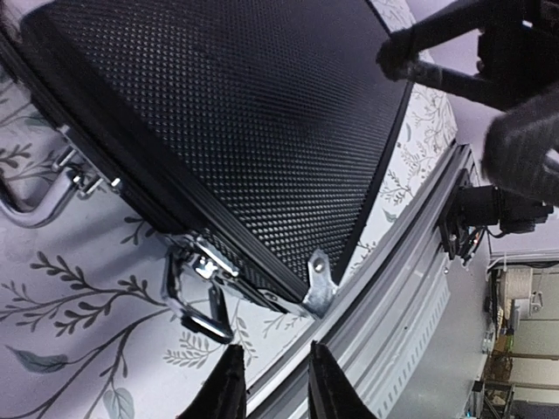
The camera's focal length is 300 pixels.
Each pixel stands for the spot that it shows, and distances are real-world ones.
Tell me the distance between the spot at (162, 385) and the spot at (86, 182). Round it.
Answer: 10 cm.
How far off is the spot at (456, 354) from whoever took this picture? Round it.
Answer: 40 cm.
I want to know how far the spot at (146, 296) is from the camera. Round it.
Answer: 12 cm.
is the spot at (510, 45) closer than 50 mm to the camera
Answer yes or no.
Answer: No.
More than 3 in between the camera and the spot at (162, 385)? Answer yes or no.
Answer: Yes.
